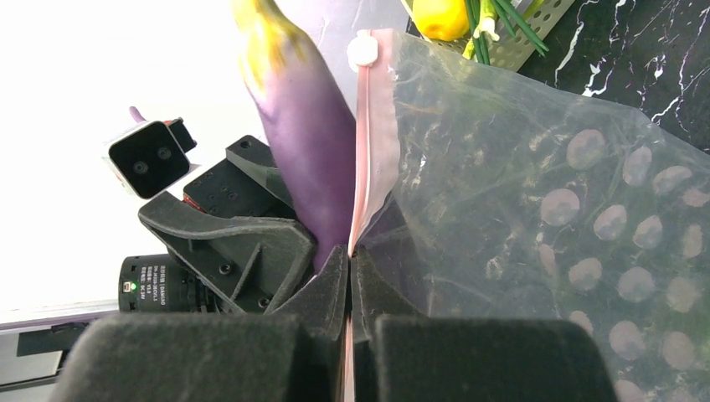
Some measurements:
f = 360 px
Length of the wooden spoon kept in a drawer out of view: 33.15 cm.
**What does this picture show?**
A robot's black gripper jaws are at the edge of a clear zip bag with pale dots, while another black gripper is beside a purple eggplant and a basket of produce sits on a dark marbled surface.

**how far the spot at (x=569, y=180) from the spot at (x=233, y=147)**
314 millimeters

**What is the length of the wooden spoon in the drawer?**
The wooden spoon is 33.15 cm long.

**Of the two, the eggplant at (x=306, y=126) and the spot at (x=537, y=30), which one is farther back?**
the spot at (x=537, y=30)

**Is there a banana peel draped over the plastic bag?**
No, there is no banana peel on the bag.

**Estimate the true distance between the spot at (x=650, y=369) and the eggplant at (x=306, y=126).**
380 millimeters

